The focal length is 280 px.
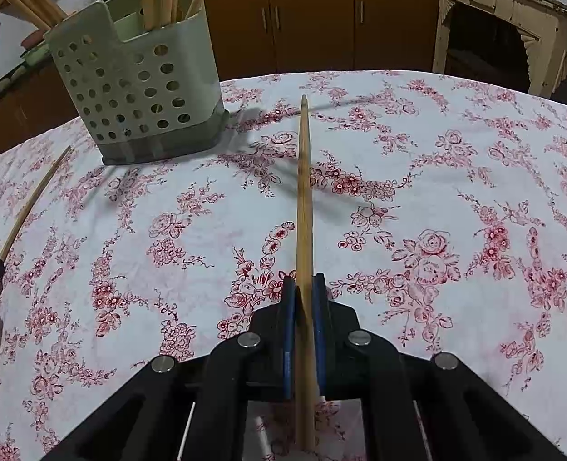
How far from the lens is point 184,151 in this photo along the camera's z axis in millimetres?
214

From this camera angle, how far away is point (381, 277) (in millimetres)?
132

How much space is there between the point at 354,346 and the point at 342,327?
13 millimetres

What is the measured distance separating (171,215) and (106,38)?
134mm

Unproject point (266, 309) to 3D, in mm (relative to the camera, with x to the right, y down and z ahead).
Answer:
(-7, 30, 102)

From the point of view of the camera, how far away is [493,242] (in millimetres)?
132

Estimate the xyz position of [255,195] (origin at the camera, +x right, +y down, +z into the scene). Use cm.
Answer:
(-1.8, -2.2, 17.7)

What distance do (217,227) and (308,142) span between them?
0.298 feet

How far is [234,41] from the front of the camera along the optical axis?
3.549 feet

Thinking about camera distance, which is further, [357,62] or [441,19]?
[357,62]

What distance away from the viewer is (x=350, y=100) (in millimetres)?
243

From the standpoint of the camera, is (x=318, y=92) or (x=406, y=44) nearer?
(x=318, y=92)

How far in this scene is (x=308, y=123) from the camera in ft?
0.72

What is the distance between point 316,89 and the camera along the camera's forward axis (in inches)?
10.34

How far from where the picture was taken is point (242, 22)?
1004mm

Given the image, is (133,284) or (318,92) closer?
(133,284)

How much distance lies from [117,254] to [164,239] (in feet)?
0.12
